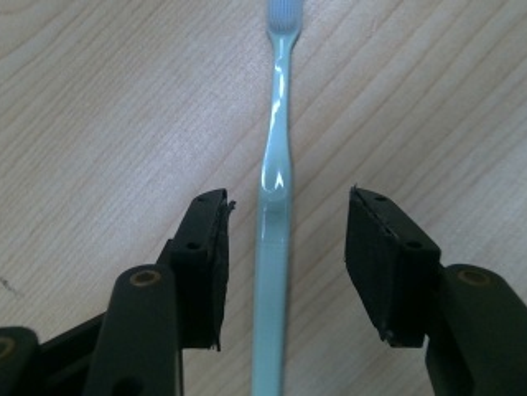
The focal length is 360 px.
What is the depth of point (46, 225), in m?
0.152
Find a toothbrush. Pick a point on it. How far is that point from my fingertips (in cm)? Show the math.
Where the fingertips would meet: at (284, 218), depth ≈ 11.2 cm
Toothbrush: at (284, 17), depth ≈ 12.1 cm
Ahead = object depth - fingertip depth = 12.1 - 11.2 = 0.9 cm
Right of the fingertips ≈ 0.1 cm
Down from the fingertips ≈ -6.8 cm
Straight-line distance = √(ahead² + right² + down²) = √(0.9² + 0.1² + (-6.8)²) = 6.9 cm
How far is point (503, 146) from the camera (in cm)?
12.8
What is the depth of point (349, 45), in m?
0.127
